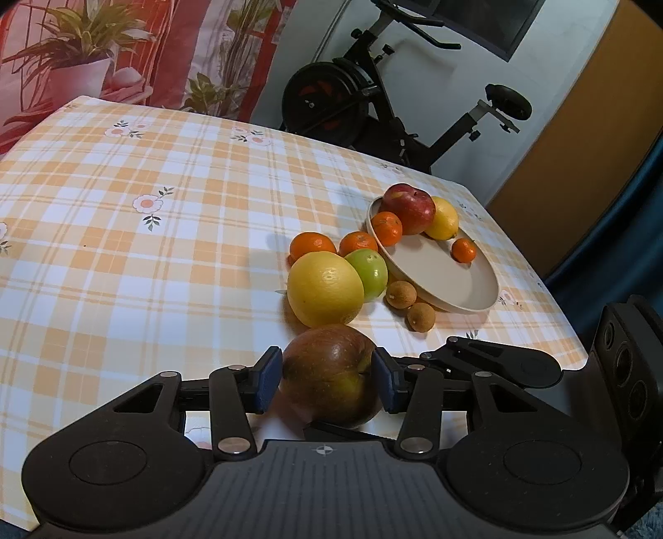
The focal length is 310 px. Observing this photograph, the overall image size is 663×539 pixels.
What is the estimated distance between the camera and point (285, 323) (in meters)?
0.233

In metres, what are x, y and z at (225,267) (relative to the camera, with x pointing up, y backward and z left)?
(0.012, -0.245, 0.081)

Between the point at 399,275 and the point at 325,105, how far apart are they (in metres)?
1.266

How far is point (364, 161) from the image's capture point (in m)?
0.521

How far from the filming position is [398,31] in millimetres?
1144

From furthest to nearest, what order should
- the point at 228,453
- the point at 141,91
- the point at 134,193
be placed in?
the point at 141,91
the point at 134,193
the point at 228,453

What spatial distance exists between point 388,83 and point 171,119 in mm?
1339

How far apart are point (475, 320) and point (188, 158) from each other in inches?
15.44

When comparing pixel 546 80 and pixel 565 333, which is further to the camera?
pixel 546 80

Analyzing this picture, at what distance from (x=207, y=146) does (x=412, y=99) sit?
1.324 meters

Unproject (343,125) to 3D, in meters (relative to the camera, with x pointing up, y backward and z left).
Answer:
(0.714, -1.290, -0.086)

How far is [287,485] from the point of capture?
0.160ft

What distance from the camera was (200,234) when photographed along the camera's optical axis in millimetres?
257

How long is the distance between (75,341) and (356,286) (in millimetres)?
203

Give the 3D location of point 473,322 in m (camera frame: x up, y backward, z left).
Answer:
(-0.047, -0.329, -0.173)

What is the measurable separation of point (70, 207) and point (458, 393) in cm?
32.2

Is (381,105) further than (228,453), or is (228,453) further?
(381,105)

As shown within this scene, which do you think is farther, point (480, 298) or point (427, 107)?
point (427, 107)

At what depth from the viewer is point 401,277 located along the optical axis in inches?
11.53

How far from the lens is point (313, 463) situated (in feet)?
0.181

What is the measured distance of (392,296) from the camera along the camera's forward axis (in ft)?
0.922

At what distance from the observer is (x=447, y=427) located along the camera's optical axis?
220 mm

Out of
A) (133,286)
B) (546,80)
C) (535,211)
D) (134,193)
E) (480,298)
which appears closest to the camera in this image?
(133,286)
